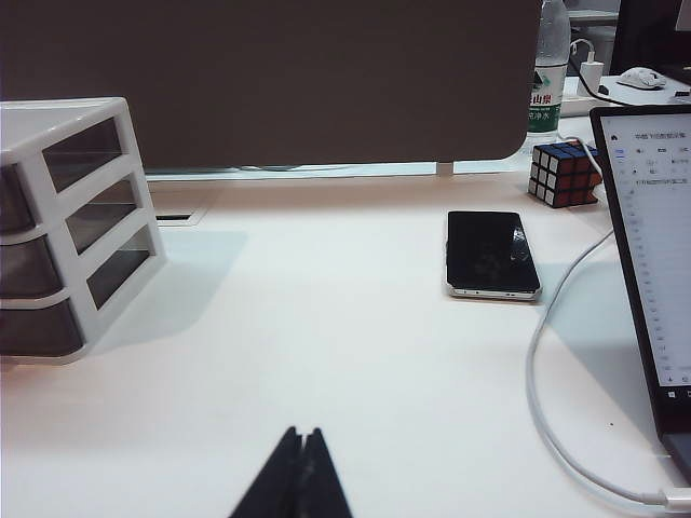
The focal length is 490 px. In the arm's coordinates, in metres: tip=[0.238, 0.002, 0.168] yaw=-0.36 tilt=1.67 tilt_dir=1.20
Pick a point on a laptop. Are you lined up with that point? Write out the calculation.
Laptop: pixel (649, 269)
Spot straight below the gripper: below the image
Offset right in the image ≈ 0.173 m
Offset up in the image ≈ 0.183 m
Image right, in the arm's axes = (cos(yaw), sin(yaw)) = (cos(-0.36), sin(-0.36)) = (0.936, -0.352)
Image up, in the arm's axes = (-sin(yaw), cos(yaw)) = (0.352, 0.936)
Move = offset right · image right + offset up · image up = 0.173 · (0.936, -0.352) + 0.183 · (0.352, 0.936) = (0.226, 0.110) m
Target = tip + move = (0.238, 0.002) + (0.226, 0.110) = (0.464, 0.112) m
Length of the move = √(0.226² + 0.110²) = 0.251 m
Lined up (within 0.02 m)? 0.251 ≥ 0.02, so no
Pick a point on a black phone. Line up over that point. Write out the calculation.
Black phone: pixel (491, 253)
Spot straight below the gripper: below the image
Offset right in the image ≈ 0.128 m
Offset up in the image ≈ 0.342 m
Image right, in the arm's axes = (cos(yaw), sin(yaw)) = (cos(-0.36), sin(-0.36)) = (0.936, -0.352)
Image up, in the arm's axes = (-sin(yaw), cos(yaw)) = (0.352, 0.936)
Move = offset right · image right + offset up · image up = 0.128 · (0.936, -0.352) + 0.342 · (0.352, 0.936) = (0.240, 0.275) m
Target = tip + move = (0.238, 0.002) + (0.240, 0.275) = (0.478, 0.277) m
Length of the move = √(0.240² + 0.275²) = 0.365 m
Already lined up (within 0.02 m)? 0.365 ≥ 0.02, so no
